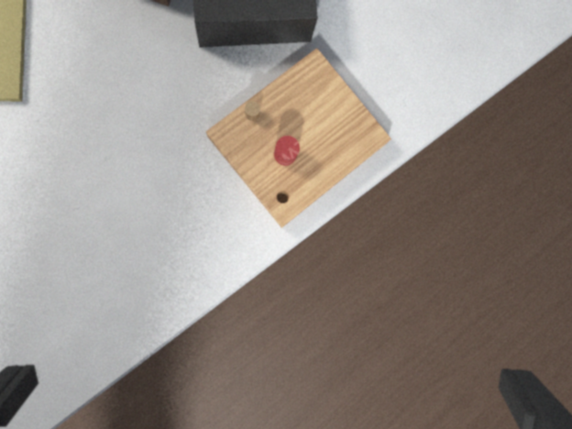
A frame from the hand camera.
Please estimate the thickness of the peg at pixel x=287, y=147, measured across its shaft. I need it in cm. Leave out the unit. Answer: 1.9
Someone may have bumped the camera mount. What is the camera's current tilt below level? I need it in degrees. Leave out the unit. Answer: 82
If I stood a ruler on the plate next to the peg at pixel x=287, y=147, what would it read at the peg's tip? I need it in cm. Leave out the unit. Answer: 2.2
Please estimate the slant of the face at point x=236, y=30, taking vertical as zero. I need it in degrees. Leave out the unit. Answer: 0
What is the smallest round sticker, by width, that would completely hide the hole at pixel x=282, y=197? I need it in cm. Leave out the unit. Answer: 1.0
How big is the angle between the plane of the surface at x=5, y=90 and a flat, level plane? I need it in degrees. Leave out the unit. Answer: 0
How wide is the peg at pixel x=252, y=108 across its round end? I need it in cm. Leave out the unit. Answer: 1.2
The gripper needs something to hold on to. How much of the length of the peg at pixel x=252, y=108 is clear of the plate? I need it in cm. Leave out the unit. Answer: 1.2
